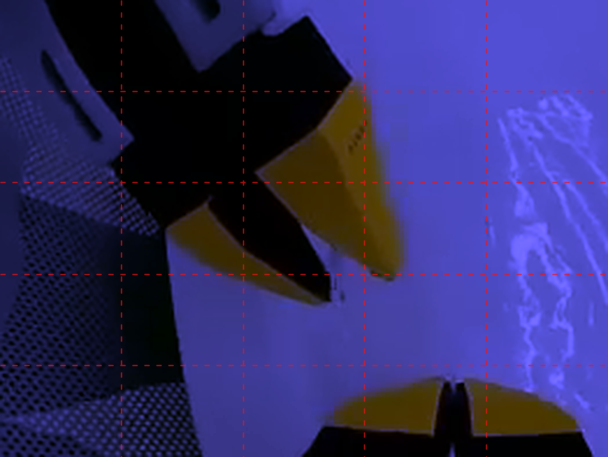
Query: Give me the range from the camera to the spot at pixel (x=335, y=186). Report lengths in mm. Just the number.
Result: 110
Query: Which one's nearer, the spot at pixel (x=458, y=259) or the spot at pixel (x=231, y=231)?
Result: spot at pixel (x=231, y=231)
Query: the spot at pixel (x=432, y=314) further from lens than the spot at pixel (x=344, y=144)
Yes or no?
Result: yes
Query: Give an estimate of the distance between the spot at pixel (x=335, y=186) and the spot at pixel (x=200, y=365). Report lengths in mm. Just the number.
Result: 126
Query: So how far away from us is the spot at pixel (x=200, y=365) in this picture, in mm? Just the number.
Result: 202
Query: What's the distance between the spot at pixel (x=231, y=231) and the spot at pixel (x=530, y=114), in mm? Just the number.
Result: 151
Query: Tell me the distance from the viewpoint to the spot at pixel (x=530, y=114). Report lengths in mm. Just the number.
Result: 204
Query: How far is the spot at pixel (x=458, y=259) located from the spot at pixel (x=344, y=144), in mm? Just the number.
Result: 102
